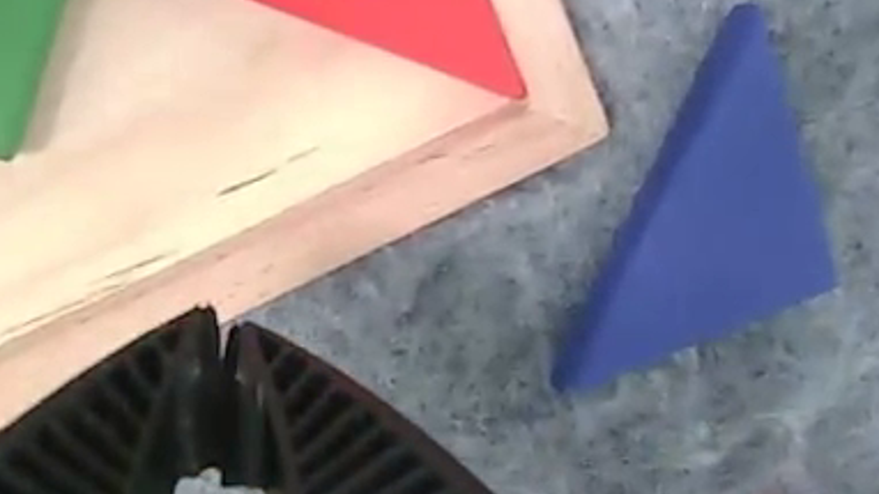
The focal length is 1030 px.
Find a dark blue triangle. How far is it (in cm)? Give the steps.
Location: (723, 249)
Endpoints: (640, 189), (834, 284)
Apparent size = √((834 − 640)² + (284 − 189)²) = 216 px
Actual size ≈ 3.5 cm
Distance = focal length × actual size / apparent size = 1030 × 3.5 / 216 = 16.7 cm
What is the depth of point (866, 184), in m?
0.176
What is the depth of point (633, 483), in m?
0.179
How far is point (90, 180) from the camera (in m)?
0.158
